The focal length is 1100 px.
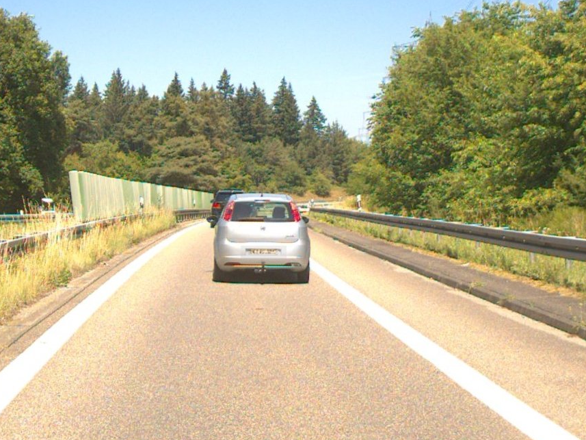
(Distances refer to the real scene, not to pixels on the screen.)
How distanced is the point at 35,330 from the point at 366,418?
5339 mm

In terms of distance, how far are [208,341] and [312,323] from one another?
2.24 metres

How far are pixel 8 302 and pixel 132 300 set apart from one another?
2.53 metres

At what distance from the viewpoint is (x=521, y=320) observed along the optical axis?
13.9 metres

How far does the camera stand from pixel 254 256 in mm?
17892

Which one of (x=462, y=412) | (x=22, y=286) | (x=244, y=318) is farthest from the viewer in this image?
(x=22, y=286)

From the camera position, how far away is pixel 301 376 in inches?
370

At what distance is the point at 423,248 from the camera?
88.5ft

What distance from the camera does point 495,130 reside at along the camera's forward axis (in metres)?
39.2

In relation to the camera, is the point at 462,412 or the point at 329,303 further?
the point at 329,303

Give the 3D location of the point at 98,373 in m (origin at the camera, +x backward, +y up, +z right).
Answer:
(-9.33, -1.24, -1.65)

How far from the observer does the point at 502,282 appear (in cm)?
1771

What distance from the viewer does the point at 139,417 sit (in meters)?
7.53

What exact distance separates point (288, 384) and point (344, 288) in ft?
30.2

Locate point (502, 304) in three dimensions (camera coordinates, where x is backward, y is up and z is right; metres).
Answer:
(-15.84, -1.12, 2.93)

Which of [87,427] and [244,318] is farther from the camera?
[244,318]

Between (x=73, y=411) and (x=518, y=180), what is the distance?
35509 millimetres

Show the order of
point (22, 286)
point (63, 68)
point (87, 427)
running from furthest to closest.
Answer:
point (63, 68)
point (22, 286)
point (87, 427)

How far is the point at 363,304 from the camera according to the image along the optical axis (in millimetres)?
15544

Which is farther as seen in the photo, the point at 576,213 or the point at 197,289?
the point at 576,213

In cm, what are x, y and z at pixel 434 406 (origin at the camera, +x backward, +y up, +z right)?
(-817, -129, 103)

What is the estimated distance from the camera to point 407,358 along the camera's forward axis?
34.5 feet

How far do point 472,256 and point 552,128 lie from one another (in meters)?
14.5
